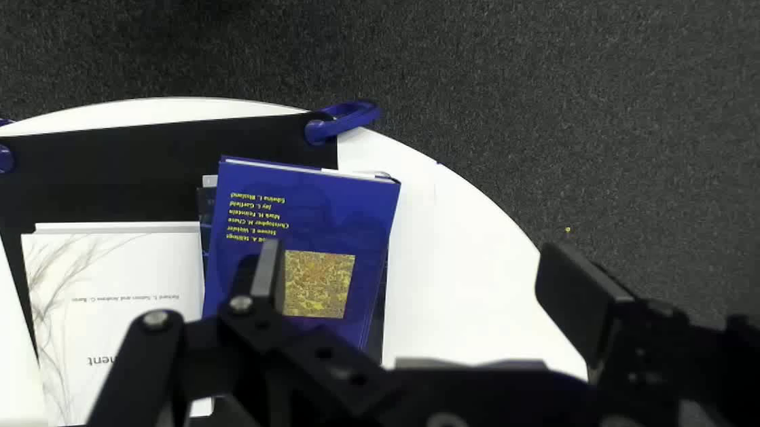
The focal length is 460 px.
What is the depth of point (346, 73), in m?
1.228
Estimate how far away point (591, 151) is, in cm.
142.4
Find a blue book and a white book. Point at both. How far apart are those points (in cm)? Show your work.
Blue book: pixel (323, 209), depth ≈ 46.5 cm
White book: pixel (112, 270), depth ≈ 49.3 cm
Difference across the image ≈ 23.3 cm
Depth difference = 49.3 − 46.5 = 2.8 cm
Straight-line distance = √(difference across the image² + depth difference²) = √(23.3² + 2.8²) = 23.5 cm
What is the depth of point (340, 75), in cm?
122.7
